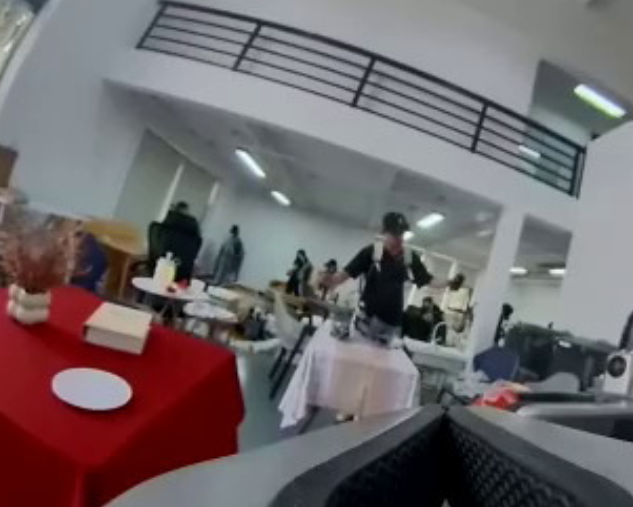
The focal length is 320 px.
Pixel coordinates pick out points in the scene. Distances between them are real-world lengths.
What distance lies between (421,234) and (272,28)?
14.104 feet

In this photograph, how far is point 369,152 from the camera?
3.36m

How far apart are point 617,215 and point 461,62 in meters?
2.81

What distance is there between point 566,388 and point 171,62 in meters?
5.19

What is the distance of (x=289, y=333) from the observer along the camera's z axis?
249.1cm

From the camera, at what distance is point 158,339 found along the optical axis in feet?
3.26

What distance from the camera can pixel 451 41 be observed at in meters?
3.54

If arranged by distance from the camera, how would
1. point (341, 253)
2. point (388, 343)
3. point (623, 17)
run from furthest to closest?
point (341, 253)
point (623, 17)
point (388, 343)

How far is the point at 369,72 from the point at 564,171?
2.93 m

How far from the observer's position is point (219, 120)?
4698 mm

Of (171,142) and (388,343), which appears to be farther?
(171,142)

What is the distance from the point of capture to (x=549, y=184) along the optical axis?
3.30 m

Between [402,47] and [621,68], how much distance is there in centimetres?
374.1

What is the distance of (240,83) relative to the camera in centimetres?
356.7

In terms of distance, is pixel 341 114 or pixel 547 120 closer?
pixel 341 114

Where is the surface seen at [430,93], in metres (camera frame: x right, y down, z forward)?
(1.254, -1.960, 3.441)

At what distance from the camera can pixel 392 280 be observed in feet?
7.52

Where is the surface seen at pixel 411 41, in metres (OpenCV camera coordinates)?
(1.040, -2.790, 3.590)

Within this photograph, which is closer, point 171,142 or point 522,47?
point 522,47

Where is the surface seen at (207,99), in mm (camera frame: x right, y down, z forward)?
(-1309, -1688, 3579)

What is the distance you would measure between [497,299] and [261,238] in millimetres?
5054

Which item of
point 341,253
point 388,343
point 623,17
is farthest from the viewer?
point 341,253

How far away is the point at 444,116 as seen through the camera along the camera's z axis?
136.94 inches
